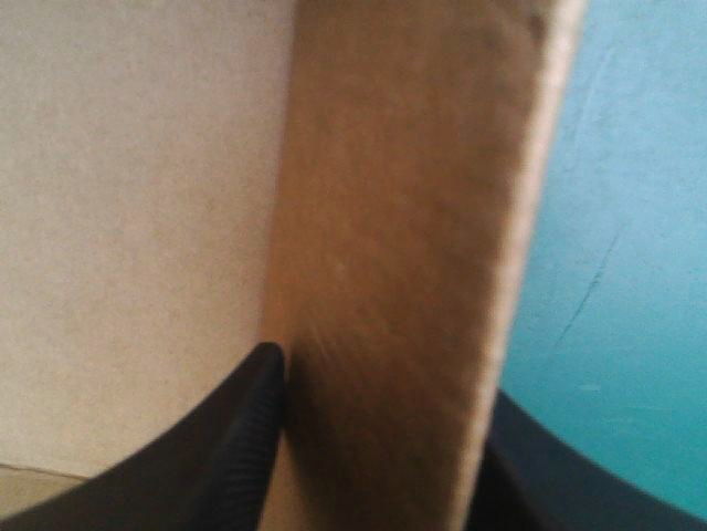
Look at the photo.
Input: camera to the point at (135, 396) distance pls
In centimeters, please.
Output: Its depth is about 18.9 centimeters.
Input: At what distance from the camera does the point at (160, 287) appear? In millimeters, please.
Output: It's roughly 176 millimeters from the lens.
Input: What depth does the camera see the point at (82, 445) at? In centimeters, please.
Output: The point at (82, 445) sits about 19.6 centimeters away.
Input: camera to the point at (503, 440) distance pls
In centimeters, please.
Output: Approximately 8.2 centimeters.
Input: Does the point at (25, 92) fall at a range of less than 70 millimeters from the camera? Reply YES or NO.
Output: NO
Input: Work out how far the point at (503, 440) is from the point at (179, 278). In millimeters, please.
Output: Close to 122 millimeters.
